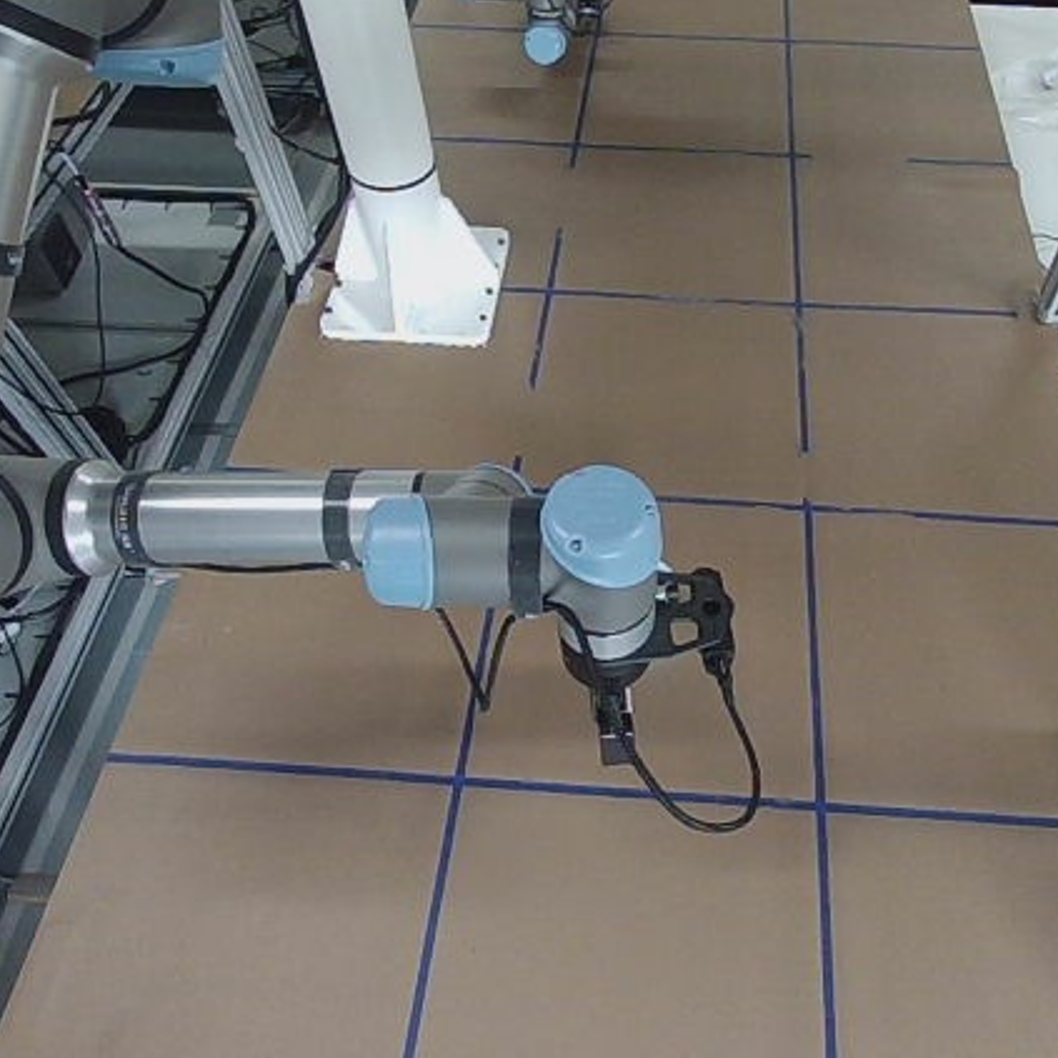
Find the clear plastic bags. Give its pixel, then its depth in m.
(1051, 96), 1.953 m
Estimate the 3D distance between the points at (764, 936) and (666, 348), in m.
0.838
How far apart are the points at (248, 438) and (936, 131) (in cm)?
135.3
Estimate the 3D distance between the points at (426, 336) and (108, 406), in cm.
131.0
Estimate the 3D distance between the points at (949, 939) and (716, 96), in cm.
154.0
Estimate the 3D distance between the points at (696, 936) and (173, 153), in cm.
325.2
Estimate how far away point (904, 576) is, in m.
1.182
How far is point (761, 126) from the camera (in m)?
1.761
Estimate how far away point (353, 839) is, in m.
0.987
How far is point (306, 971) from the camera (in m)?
0.911
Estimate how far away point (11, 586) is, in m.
0.696
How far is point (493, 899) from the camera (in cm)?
95.2
